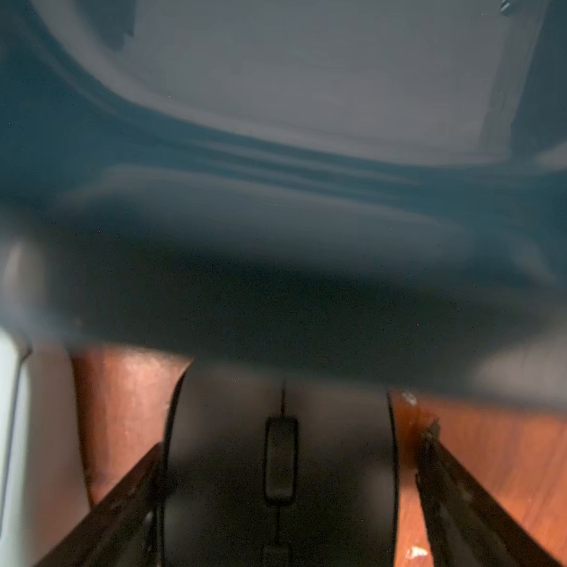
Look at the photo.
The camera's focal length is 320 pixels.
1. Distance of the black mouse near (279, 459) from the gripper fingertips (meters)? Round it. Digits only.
0.03
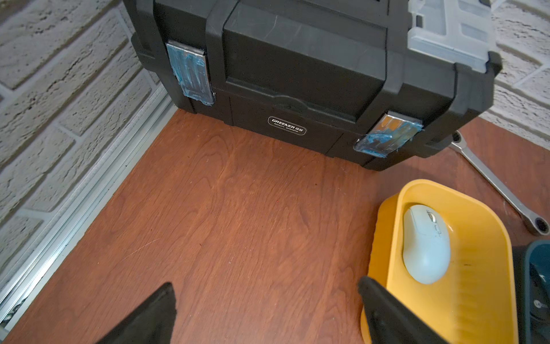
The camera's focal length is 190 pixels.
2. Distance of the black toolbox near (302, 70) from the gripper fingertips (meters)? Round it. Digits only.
0.19
